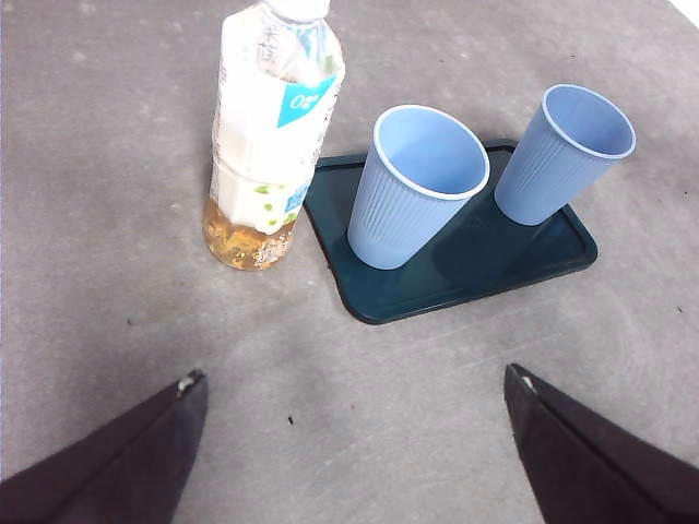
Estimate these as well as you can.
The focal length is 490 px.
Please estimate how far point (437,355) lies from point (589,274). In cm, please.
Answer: approximately 19.2 centimeters
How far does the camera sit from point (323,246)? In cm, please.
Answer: approximately 39.5 centimeters
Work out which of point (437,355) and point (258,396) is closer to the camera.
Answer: point (258,396)
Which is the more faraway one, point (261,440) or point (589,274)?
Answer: point (589,274)
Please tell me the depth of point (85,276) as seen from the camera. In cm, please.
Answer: approximately 33.2 centimeters
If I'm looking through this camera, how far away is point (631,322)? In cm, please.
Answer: approximately 45.1 centimeters
